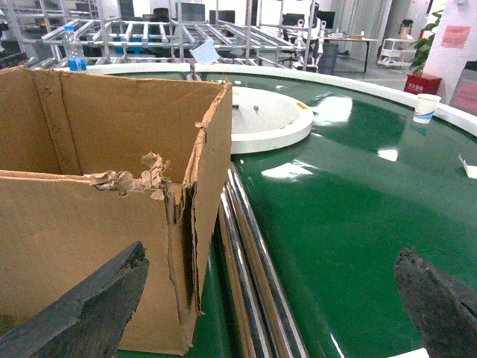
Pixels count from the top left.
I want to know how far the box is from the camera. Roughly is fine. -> 7 inches
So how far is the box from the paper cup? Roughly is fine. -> 43 inches
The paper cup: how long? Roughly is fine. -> 4 inches
